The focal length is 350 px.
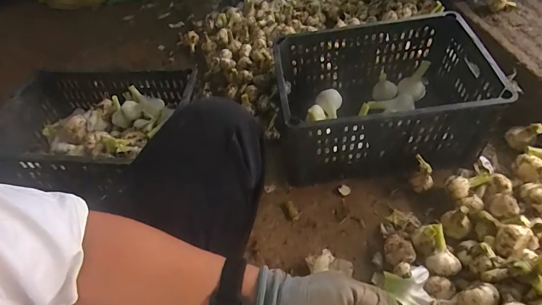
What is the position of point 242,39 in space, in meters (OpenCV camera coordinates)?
(-0.111, -0.441, 1.344)

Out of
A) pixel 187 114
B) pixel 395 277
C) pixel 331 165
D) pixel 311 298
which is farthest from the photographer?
pixel 331 165

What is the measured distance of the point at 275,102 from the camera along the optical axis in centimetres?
112.9

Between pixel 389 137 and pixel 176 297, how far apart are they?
57.4 centimetres

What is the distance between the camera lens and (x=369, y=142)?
777mm

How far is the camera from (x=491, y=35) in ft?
3.333

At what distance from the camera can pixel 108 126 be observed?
893 millimetres

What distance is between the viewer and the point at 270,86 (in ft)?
3.593

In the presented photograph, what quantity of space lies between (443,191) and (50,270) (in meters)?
0.762

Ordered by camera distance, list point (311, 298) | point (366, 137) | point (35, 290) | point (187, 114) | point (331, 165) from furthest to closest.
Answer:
point (331, 165), point (366, 137), point (187, 114), point (311, 298), point (35, 290)

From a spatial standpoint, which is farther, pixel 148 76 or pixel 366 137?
pixel 148 76

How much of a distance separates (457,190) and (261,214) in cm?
43.8

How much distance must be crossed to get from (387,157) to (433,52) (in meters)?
0.337

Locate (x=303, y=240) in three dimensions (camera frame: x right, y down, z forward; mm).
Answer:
(71, 192, 782)

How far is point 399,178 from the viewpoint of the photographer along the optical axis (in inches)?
33.88

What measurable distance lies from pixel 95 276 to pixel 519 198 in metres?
0.807

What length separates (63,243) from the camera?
29.5 centimetres

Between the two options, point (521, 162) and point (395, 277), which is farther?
point (521, 162)

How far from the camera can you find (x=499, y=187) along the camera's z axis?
0.756 m

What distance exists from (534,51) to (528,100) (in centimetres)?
17.9

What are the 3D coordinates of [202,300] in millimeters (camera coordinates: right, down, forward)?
(-65, 139, 334)

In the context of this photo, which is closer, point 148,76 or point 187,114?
point 187,114

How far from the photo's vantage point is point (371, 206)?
82.2 centimetres
